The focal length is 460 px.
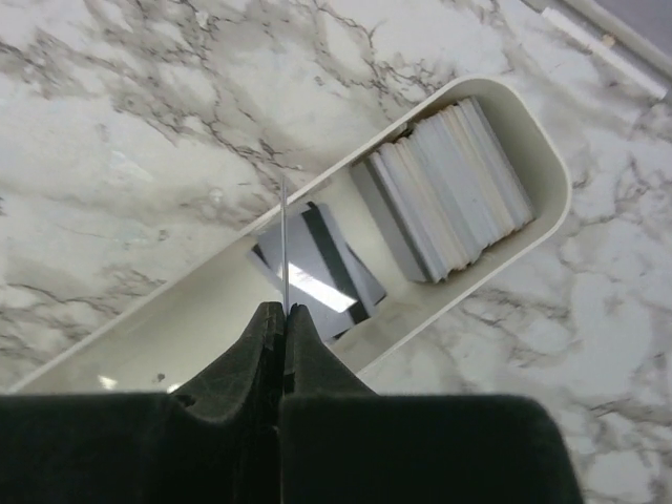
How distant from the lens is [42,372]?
0.283m

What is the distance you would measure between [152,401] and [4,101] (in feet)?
1.109

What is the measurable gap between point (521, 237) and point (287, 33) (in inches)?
8.17

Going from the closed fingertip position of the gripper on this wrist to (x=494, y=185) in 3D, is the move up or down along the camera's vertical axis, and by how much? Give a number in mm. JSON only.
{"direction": "up", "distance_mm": 60}

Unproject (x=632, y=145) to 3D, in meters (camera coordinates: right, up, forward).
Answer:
(0.228, 0.082, 0.366)

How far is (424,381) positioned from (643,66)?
29.8 centimetres

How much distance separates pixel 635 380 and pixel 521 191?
198 mm

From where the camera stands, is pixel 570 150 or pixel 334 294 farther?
pixel 570 150

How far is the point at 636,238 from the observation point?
1.200 ft

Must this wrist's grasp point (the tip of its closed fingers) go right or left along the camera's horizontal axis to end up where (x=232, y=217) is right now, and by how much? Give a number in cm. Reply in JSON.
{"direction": "left", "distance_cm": 5.5}

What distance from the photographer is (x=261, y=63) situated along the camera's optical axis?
0.313m

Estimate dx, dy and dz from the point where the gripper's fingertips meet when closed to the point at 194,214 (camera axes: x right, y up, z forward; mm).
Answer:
(-80, 45, 154)

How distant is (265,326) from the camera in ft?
0.387

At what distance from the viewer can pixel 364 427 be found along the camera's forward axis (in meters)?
0.032

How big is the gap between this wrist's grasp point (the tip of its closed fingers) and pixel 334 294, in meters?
0.168

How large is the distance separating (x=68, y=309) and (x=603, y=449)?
40.3 centimetres

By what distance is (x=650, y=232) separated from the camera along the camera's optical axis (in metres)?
0.368

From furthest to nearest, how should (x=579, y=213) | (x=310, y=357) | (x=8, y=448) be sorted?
1. (x=579, y=213)
2. (x=310, y=357)
3. (x=8, y=448)

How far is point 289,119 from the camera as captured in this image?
31.6 centimetres

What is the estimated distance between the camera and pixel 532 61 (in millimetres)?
351

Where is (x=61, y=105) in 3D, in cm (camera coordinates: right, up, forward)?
(-18.1, 9.7, 28.7)

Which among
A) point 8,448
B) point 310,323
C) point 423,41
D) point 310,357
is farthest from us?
point 423,41

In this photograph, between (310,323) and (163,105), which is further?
(163,105)

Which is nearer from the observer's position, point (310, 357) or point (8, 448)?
point (8, 448)

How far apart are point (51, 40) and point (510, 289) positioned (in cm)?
36.3

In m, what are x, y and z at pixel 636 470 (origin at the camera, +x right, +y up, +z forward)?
(0.232, -0.169, 0.365)

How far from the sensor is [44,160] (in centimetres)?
28.4
